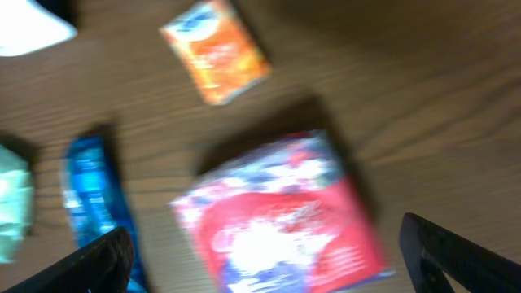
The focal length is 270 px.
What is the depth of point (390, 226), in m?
0.241
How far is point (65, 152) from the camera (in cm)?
27.2
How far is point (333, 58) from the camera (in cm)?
23.0
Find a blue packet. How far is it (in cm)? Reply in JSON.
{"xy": [94, 203], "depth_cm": 24.2}
